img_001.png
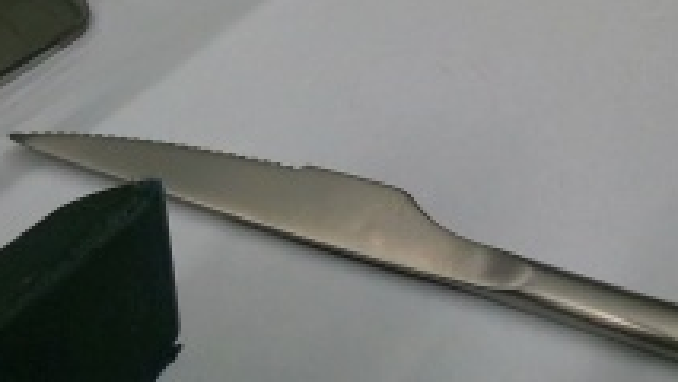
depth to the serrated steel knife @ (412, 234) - 6.3 inches
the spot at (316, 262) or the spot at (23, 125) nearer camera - The spot at (316, 262)
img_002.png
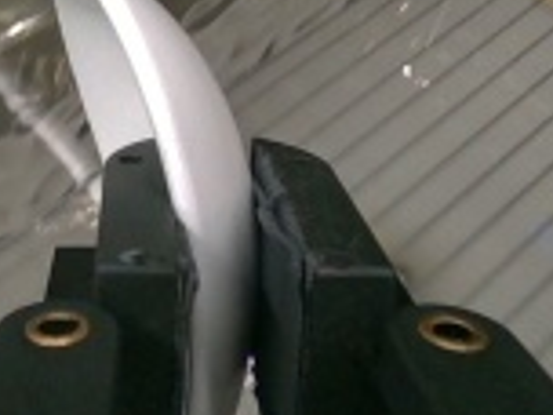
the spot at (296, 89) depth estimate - 9.6 inches
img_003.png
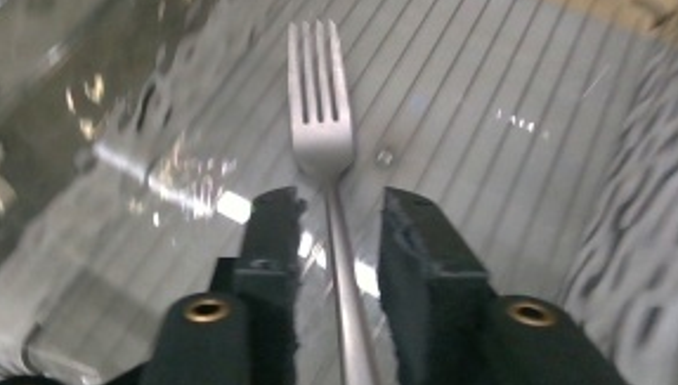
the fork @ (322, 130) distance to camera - 7.7 inches
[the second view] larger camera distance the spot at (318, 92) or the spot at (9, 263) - The spot at (318, 92)
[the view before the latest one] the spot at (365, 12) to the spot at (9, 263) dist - 5.5 inches
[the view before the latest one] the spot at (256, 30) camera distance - 9.2 inches
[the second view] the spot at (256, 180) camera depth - 3.8 inches
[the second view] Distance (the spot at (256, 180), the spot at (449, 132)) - 6.1 inches
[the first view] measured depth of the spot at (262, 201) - 6.6 inches
